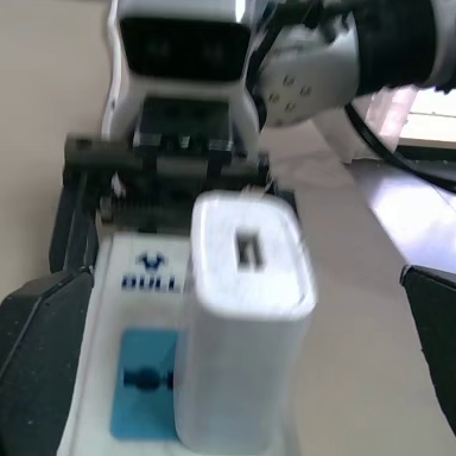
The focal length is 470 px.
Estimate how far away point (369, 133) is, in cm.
30.3
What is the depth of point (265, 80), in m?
0.249
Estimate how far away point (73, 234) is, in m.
0.164
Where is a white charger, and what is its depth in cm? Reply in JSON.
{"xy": [251, 282], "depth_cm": 9.4}
